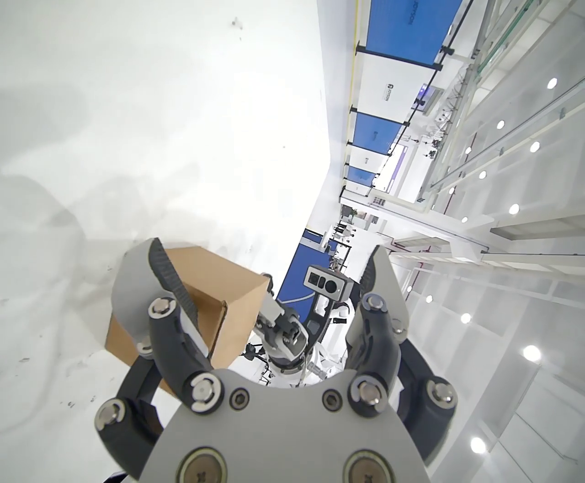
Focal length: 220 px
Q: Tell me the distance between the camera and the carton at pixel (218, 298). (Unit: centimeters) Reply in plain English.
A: I'd estimate 14.1 cm.
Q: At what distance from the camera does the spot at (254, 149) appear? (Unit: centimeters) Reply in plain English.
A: It's roughly 24.9 cm from the lens.
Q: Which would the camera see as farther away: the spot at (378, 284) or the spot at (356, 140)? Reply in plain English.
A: The spot at (356, 140), it's more distant.
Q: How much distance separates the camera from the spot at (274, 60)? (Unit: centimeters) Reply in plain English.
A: Estimated at 21.4 cm.
